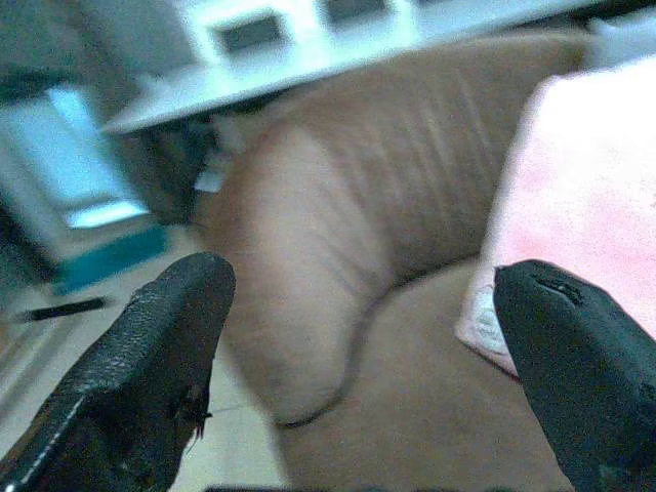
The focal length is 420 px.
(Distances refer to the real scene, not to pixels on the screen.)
Measure the spot at (469, 433) to the spot at (566, 108), straight line. No need to be exact. Answer: 38 cm.
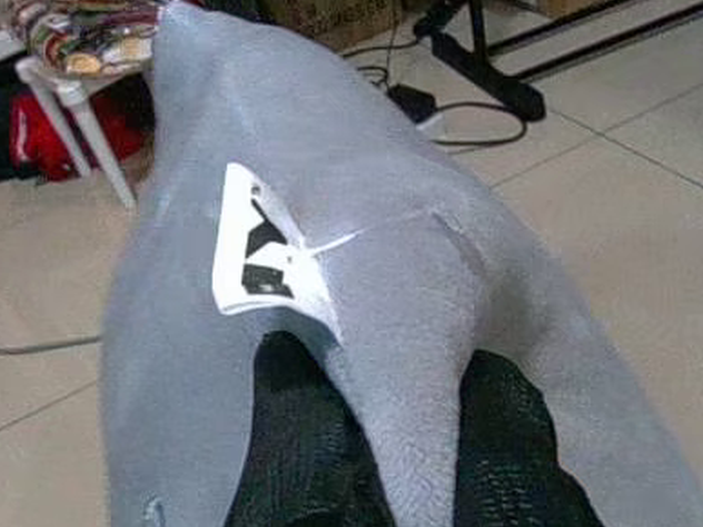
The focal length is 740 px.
Measure the spot at (495, 137) to the spot at (509, 462), straight line. No need to be exact. Answer: 114 cm.
